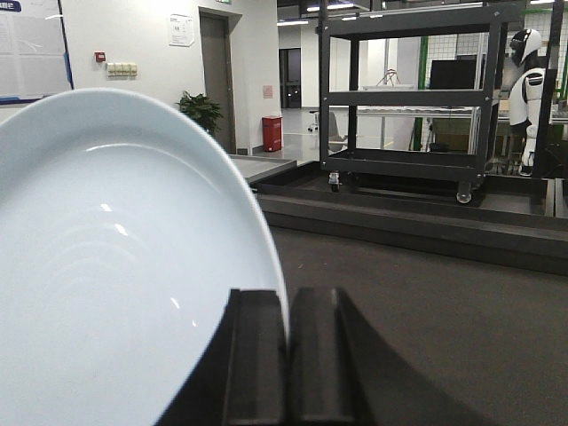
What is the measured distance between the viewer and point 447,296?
0.848m

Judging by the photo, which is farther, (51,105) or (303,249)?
(303,249)

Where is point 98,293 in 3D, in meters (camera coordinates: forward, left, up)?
(0.163, 0.068, -0.035)

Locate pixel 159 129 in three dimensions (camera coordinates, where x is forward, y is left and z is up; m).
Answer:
(0.162, 0.046, 0.025)

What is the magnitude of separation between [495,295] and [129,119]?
0.847 meters

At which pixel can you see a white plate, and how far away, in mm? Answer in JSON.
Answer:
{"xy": [116, 266], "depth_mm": 164}

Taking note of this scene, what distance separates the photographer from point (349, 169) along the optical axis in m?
1.806

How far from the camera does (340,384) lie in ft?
0.267

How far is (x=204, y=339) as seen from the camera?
155mm

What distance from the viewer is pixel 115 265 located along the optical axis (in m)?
0.164

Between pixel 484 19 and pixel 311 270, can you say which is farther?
pixel 484 19

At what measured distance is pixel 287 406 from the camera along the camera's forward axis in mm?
78

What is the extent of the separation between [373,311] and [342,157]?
1.215 m

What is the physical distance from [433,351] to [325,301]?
2.174 ft

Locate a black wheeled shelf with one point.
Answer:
[404, 98]

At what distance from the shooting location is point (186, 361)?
15.5 centimetres

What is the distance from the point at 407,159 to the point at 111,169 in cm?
183.1

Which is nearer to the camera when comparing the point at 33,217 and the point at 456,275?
the point at 33,217

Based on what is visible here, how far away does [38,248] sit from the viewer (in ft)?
0.558
